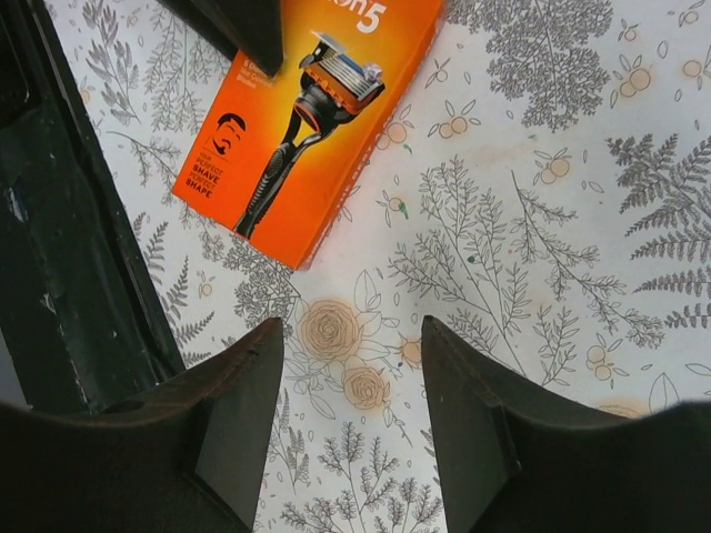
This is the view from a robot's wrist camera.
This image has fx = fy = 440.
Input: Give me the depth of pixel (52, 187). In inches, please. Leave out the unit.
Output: 13.1
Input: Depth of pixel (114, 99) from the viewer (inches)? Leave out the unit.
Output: 12.3
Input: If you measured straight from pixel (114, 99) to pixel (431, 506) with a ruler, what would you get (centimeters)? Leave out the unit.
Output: 35.0
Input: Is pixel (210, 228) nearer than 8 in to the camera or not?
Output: Nope.
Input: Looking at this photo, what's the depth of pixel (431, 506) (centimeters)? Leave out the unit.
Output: 26.2
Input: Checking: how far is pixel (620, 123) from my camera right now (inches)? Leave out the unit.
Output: 9.2
